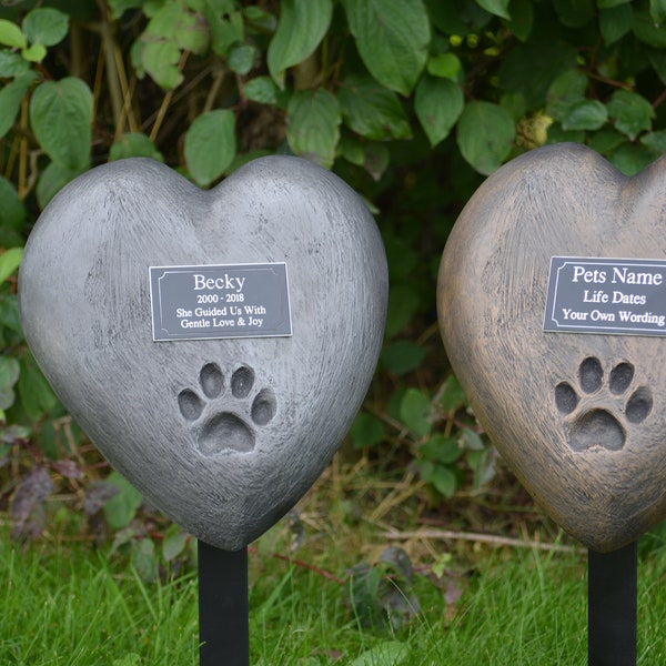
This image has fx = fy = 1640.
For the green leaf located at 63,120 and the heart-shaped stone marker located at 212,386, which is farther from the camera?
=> The green leaf.
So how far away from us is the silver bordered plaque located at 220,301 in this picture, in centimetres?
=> 91 centimetres.
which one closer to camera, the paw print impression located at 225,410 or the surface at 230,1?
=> The paw print impression located at 225,410.
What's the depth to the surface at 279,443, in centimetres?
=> 89 centimetres.
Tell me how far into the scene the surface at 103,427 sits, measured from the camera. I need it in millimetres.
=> 911 millimetres.
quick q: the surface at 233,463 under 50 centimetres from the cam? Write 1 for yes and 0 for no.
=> 0
